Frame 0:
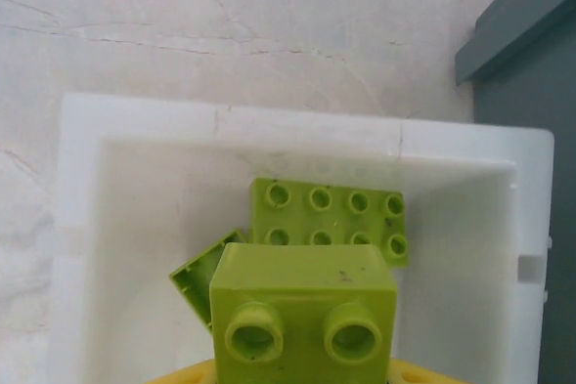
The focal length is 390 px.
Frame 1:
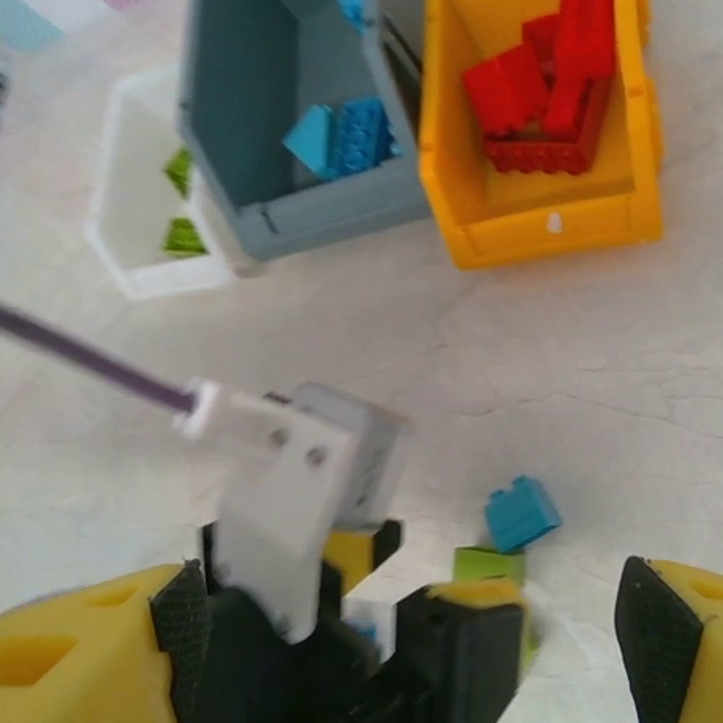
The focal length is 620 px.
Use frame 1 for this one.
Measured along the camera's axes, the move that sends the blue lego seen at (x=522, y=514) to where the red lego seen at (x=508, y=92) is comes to 0.2 centimeters to the left, 23.8 centimeters up and 3.3 centimeters forward.
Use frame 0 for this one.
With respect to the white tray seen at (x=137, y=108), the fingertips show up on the right side of the frame.
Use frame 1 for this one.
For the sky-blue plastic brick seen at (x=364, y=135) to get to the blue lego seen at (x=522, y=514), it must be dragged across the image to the right.
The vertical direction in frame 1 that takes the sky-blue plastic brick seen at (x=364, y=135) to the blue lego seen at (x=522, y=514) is down.
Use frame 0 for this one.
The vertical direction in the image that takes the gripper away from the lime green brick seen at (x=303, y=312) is down.
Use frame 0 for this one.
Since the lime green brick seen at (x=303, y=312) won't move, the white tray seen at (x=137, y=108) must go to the right in the image to meet it.
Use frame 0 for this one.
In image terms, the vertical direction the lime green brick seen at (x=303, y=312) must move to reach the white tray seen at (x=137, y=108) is up.
